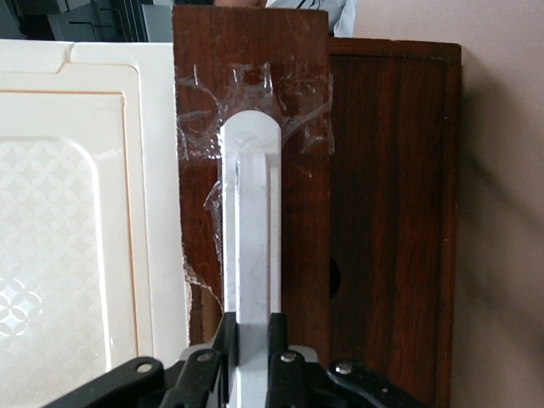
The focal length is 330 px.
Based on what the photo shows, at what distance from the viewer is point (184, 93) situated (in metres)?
0.16

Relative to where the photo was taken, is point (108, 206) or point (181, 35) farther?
point (108, 206)

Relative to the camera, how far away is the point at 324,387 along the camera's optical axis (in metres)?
0.11

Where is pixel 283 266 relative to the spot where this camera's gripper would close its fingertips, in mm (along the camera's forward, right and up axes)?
(11, 17, 22)

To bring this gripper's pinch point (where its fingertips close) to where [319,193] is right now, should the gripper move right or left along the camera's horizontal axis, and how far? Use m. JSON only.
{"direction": "right", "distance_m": 0.035}

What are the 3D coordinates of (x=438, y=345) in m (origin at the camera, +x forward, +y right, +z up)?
(0.267, 0.133, -0.112)

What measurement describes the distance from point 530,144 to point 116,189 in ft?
0.88

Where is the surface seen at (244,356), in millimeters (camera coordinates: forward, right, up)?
(135, -12, -61)

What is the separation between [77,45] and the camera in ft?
0.74

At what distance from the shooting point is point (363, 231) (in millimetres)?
252

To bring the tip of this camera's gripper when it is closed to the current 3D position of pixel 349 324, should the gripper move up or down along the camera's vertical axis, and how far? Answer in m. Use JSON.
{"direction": "down", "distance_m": 0.038}

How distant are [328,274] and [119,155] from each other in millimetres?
168

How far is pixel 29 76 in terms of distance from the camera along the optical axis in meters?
0.22

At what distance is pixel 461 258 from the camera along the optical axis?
0.26m

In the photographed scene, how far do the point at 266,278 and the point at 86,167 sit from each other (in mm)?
176

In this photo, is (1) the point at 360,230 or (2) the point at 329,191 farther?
(1) the point at 360,230

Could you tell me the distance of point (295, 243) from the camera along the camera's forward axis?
173 mm

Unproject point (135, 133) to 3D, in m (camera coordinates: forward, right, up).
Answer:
(0.234, -0.099, 0.054)

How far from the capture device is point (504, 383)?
21.8cm

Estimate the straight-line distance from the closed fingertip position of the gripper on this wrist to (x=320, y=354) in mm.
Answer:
51

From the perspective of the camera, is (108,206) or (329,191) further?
(108,206)

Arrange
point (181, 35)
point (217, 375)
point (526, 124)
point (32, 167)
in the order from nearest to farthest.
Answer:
point (217, 375)
point (181, 35)
point (526, 124)
point (32, 167)

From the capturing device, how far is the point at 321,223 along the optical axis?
0.566 feet

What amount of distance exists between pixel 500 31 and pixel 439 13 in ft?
0.27

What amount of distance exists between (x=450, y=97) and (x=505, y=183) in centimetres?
7.8

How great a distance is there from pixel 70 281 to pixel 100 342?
0.171ft

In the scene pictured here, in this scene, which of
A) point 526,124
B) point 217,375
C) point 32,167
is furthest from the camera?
point 32,167
